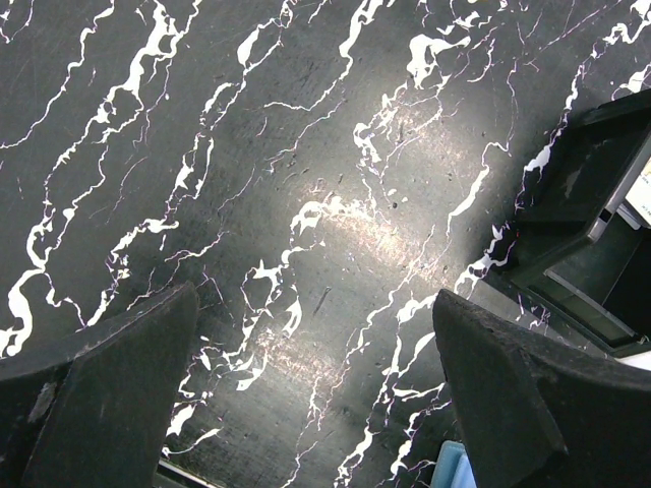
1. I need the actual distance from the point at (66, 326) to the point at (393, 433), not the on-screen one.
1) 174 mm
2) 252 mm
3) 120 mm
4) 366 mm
2)
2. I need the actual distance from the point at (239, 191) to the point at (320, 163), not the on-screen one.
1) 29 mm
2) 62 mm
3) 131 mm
2)
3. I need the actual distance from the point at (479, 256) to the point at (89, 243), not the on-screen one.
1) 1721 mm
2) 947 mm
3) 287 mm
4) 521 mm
3)
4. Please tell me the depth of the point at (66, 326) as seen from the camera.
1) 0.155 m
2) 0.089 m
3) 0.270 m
3)
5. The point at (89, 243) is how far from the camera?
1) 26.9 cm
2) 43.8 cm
1)
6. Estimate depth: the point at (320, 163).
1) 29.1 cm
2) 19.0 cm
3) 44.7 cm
1)
